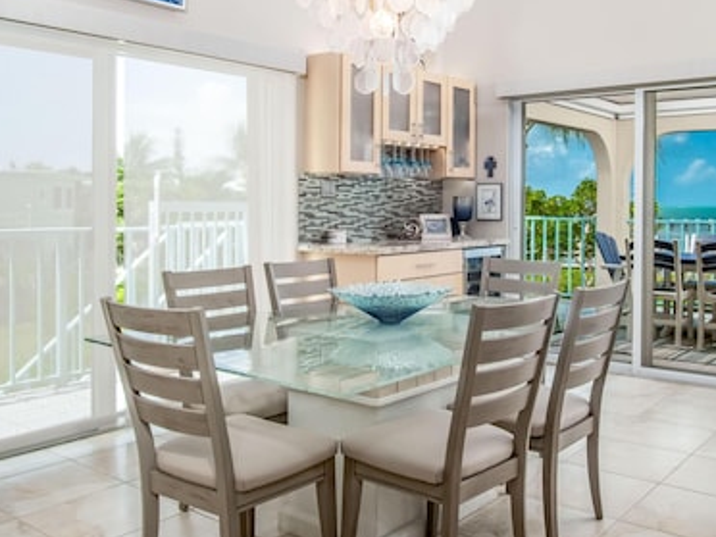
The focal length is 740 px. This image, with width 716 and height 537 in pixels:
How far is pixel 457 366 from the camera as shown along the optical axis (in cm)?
231

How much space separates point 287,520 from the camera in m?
2.79

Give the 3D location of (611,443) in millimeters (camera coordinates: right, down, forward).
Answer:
(1259, 867, 3642)

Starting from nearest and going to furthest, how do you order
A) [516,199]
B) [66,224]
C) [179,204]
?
[66,224]
[179,204]
[516,199]

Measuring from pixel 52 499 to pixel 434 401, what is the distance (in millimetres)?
1605

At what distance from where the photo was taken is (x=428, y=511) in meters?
2.67

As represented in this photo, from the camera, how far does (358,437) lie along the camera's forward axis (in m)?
2.33

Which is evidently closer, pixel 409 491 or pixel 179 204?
pixel 409 491

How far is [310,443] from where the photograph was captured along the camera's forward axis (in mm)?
2312

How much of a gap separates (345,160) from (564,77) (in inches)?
69.3

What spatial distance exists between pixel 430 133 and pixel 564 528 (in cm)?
327

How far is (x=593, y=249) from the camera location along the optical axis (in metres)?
5.35

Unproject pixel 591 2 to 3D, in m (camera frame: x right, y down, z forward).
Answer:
(1.66, -1.89, 5.00)

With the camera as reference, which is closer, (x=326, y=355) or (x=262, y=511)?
(x=326, y=355)

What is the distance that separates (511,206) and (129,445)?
3229mm

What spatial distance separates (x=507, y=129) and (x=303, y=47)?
5.74ft

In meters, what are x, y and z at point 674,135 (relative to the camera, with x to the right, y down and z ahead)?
(2.19, -0.92, 4.89)

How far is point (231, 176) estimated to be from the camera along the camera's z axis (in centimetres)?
468

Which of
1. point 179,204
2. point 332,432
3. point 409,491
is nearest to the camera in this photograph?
point 409,491

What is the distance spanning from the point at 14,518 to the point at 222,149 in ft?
7.80

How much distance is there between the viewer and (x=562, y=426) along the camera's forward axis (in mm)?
2594

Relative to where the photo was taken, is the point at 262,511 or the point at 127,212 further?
the point at 127,212

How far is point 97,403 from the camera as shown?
410 centimetres
